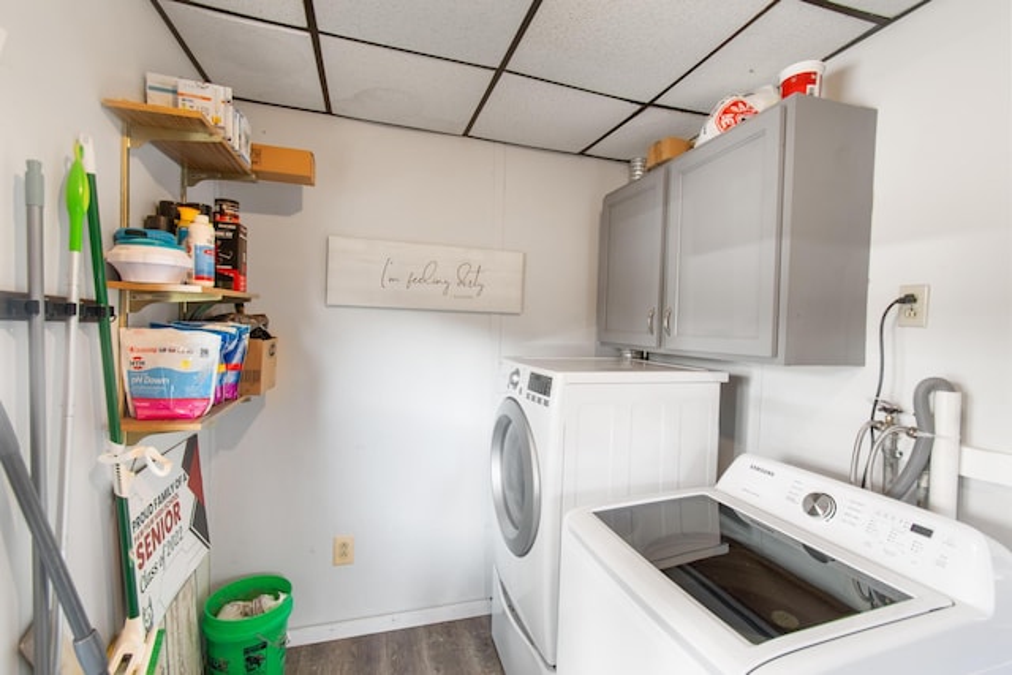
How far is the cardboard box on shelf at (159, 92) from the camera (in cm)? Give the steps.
Edges: (161, 74), (161, 106)
Physical size: about 9.0 cm
Apparent size = 106 - 74 = 32 px
Focal length: about 440 px
Depth = focal length * physical size / apparent size = 440 * 9.0 / 32 = 123.8 cm
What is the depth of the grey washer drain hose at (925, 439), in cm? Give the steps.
Edges: (939, 377), (895, 499)
Physical size: about 32.8 cm
Apparent size = sqrt((939 - 895)^2 + (499 - 377)^2) = 130 px
Depth = focal length * physical size / apparent size = 440 * 32.8 / 130 = 111.0 cm
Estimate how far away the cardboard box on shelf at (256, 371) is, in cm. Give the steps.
Edges: (254, 338), (250, 397)
Physical size: about 20.5 cm
Apparent size = sqrt((254 - 250)^2 + (397 - 338)^2) = 59 px
Depth = focal length * physical size / apparent size = 440 * 20.5 / 59 = 152.9 cm
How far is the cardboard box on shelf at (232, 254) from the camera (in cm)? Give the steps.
Edges: (230, 219), (230, 289)
Physical size: about 22.9 cm
Apparent size = 289 - 219 = 70 px
Depth = focal length * physical size / apparent size = 440 * 22.9 / 70 = 143.9 cm
